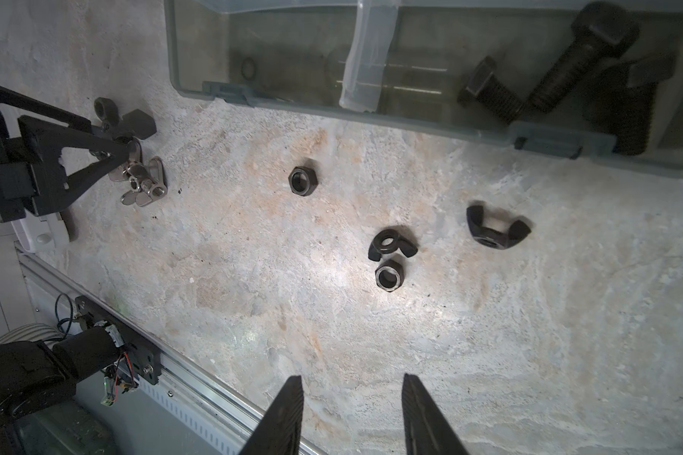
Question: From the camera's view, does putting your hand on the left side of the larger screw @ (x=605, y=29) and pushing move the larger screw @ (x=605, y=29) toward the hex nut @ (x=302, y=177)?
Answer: no

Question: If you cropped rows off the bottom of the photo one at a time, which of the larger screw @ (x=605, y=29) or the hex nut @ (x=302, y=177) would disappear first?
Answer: the hex nut

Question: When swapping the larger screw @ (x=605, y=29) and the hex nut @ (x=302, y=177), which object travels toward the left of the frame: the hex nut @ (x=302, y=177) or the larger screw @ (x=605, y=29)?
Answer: the larger screw

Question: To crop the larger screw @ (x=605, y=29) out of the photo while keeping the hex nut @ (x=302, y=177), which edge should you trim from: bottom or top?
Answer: top

